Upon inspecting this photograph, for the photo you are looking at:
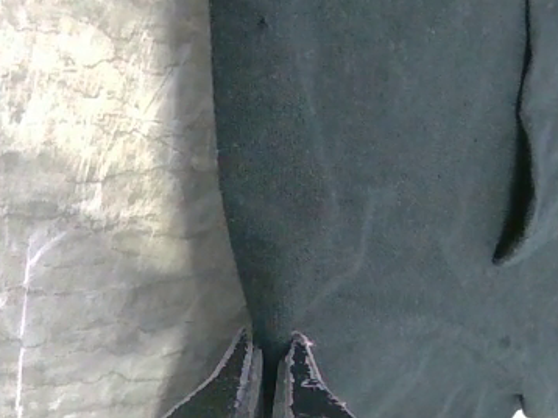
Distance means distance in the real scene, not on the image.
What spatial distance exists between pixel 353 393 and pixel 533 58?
13.5 cm

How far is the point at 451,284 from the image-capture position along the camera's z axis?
23.6 centimetres

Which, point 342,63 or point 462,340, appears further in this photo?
point 462,340

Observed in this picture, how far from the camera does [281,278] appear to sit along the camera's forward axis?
177mm

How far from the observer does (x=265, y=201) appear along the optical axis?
167 millimetres

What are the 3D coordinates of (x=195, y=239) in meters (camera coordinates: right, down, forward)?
(-0.022, 0.008, 0.162)

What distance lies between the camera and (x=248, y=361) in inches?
4.63

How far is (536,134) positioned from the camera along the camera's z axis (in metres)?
0.229

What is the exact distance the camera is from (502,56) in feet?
0.677

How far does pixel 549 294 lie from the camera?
288 millimetres

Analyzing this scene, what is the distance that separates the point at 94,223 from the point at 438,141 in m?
0.116

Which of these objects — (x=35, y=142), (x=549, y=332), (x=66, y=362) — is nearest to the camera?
(x=35, y=142)

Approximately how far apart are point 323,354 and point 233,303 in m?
0.042

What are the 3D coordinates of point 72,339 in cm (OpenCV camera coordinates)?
(-5.1, 3.2, 15.1)

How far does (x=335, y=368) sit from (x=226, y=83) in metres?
0.108

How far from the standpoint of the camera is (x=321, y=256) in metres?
0.185

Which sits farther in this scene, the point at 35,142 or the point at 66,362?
the point at 66,362

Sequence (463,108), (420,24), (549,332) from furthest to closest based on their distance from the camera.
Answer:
(549,332) > (463,108) > (420,24)

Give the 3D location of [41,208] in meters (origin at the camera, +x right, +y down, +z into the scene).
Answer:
(-0.052, 0.000, 0.136)

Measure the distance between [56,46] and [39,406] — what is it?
8.7 cm

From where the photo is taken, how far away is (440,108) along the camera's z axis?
0.199 m

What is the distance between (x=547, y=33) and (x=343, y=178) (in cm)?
9.4

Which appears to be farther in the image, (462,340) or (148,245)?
(462,340)
